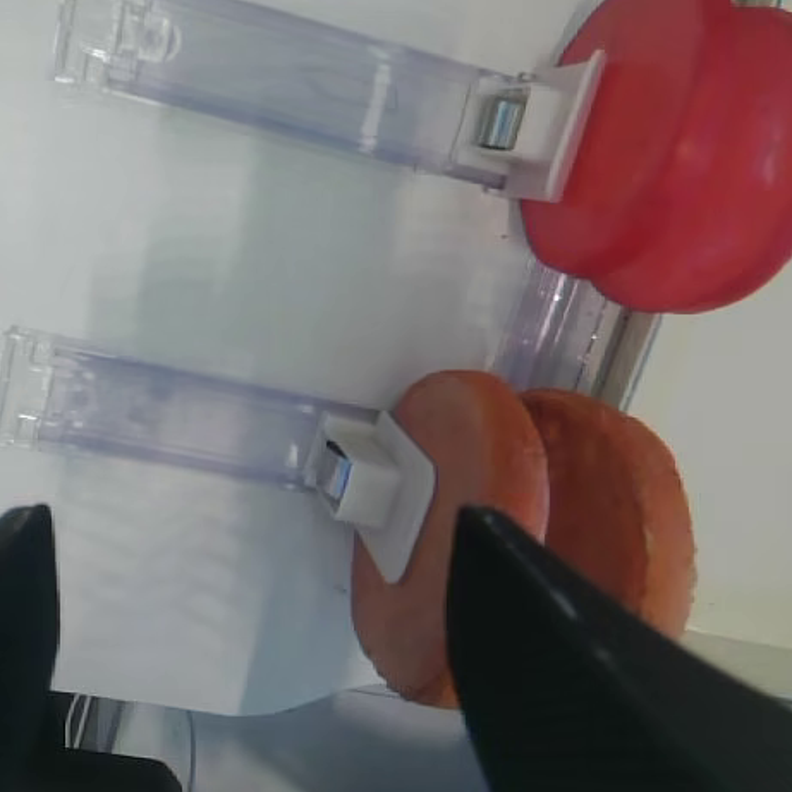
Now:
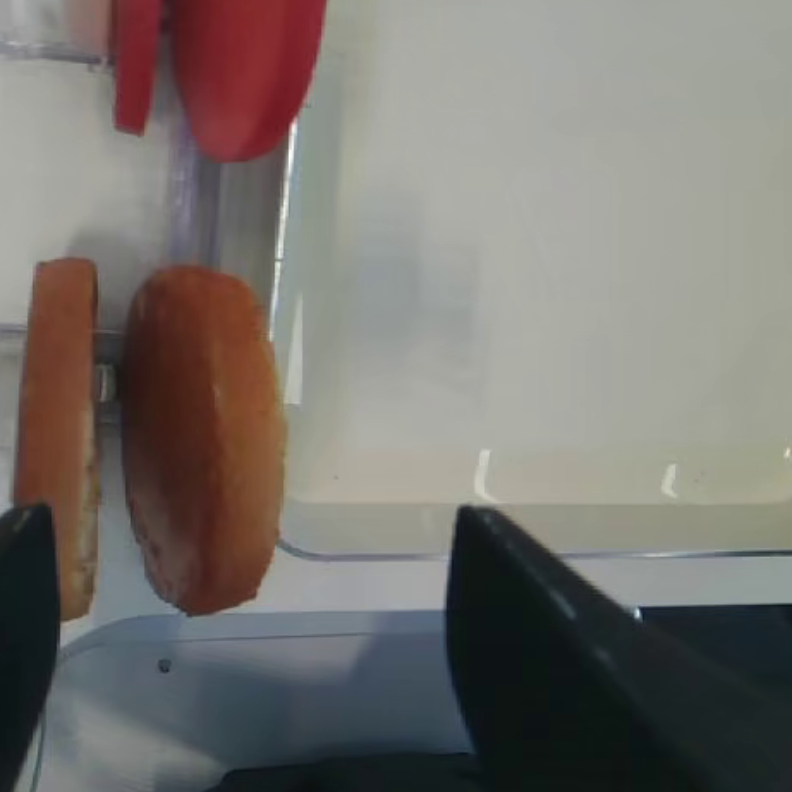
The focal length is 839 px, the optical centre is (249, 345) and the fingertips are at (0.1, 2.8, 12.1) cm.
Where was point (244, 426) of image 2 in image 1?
[666, 570]
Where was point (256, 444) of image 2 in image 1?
[675, 587]
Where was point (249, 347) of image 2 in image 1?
[673, 496]
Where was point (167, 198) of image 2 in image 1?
[519, 310]
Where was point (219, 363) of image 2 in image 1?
[648, 507]
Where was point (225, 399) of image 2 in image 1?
[654, 544]
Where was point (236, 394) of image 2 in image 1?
[662, 540]
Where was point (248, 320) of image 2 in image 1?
[667, 468]
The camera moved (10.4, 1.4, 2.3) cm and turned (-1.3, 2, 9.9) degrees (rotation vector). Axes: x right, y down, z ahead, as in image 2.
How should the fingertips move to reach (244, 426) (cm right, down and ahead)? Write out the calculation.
Match in image 1: (666, 570)
Lens distortion: small
Without the rotation = (666, 570) rotated by (1.3, -2, -9.9) degrees = (658, 475)
Parallax in x = 658 - 244 = 414 px
Pixels from centre = 658 - 249 = 409 px
Depth = (focal length * move right - pixels from centre * move ahead) / parallax = (839 * 10.4 - 409 * 2.3) / 414 = (8725.6 - 940.7) / 414 = 7784.9 / 414 = 18.8 cm
Right of the camera = (x - centre x) * depth / focal length = (244 - 249) * 18.8 / 839 = -0.1 cm
Down from the camera = (y - centre y) * depth / focal length = (426 - 345) * 18.8 / 839 = 1.8 cm
Offset = (right, down, depth) - fingertips = (-0.1, 1.8, 18.8) - (0.1, 2.8, 12.1) = (-0.2, -1.0, 6.7) cm
Between the fingers? no
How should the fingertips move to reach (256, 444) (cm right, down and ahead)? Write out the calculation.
Match in image 1: (675, 587)
Lens distortion: small
Without the rotation = (675, 587) rotated by (1.3, -2, -9.9) degrees = (669, 490)
Parallax in x = 669 - 256 = 413 px
Pixels from centre = 669 - 249 = 420 px
Depth = (focal length * move right - pixels from centre * move ahead) / parallax = (839 * 10.4 - 420 * 2.3) / 413 = (8725.6 - 966) / 413 = 7759.6 / 413 = 18.8 cm
Right of the camera = (x - centre x) * depth / focal length = (256 - 249) * 18.8 / 839 = 0.2 cm
Down from the camera = (y - centre y) * depth / focal length = (444 - 345) * 18.8 / 839 = 2.2 cm
Offset = (right, down, depth) - fingertips = (0.2, 2.2, 18.8) - (0.1, 2.8, 12.1) = (0.1, -0.6, 6.7) cm
Between the fingers? no
